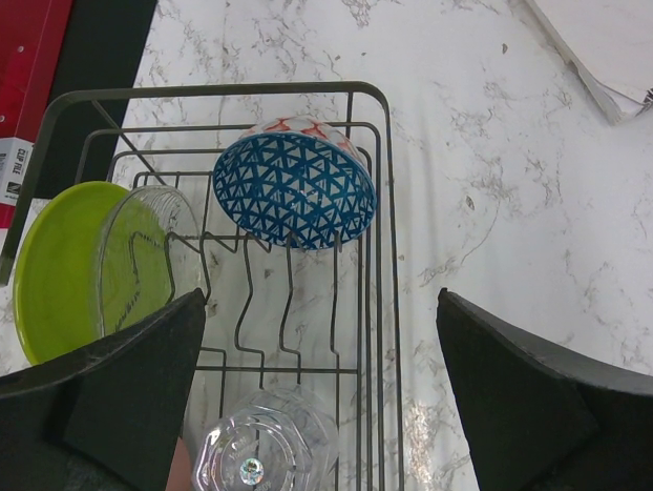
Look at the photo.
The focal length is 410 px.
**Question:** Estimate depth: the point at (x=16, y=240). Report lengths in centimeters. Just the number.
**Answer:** 27.1

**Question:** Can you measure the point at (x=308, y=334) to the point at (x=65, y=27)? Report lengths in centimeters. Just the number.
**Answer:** 44.5

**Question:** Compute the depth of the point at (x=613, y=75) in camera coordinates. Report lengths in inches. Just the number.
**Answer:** 14.2

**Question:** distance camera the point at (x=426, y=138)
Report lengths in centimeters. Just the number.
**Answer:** 39.1

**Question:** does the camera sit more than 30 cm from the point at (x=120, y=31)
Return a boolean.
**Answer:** true

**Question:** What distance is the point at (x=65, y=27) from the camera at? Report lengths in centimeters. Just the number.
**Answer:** 46.2

